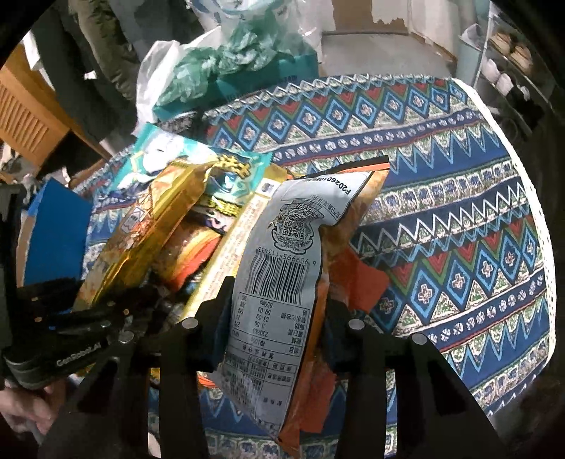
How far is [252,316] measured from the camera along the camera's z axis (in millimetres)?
83

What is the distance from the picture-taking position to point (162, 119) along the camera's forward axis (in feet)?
1.205

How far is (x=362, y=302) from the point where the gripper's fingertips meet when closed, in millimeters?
61

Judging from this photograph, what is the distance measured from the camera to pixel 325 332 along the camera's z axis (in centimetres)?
7.7

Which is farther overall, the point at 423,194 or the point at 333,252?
the point at 423,194

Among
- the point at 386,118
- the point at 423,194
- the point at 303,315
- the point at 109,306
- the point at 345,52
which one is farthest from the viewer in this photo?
the point at 345,52

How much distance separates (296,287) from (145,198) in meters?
0.141

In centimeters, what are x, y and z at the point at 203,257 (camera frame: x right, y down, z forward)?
(-6.4, 2.7, 19.0)

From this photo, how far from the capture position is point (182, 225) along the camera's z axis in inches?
7.57

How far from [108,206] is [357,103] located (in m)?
0.365

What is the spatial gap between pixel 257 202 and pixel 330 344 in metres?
0.125

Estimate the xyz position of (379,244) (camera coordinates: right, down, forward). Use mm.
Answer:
(92, 14, 173)

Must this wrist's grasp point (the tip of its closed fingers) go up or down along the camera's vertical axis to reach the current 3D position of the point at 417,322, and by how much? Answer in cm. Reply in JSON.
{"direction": "down", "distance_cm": 4.0}

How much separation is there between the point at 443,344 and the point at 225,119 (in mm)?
337

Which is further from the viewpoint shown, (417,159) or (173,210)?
(417,159)

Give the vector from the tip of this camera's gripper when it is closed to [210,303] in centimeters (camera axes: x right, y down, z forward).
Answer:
(-2.9, -0.3, -3.9)

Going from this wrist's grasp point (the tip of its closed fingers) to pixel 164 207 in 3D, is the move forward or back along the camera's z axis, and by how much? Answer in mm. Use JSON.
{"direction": "forward", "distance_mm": 20}

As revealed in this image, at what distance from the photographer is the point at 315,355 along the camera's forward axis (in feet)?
0.255

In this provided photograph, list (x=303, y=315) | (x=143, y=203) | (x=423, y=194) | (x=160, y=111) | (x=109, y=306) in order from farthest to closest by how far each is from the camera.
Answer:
(x=160, y=111)
(x=423, y=194)
(x=143, y=203)
(x=109, y=306)
(x=303, y=315)

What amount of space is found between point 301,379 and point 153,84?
529mm

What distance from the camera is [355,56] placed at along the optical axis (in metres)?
0.853

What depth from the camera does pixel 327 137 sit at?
21.8 cm

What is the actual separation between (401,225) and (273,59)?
342 mm

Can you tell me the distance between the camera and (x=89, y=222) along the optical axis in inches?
11.48

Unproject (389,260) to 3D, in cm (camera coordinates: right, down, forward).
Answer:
(9.8, 2.7, 16.5)

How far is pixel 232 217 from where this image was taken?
7.62 inches

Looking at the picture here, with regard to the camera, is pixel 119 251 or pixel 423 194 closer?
pixel 119 251
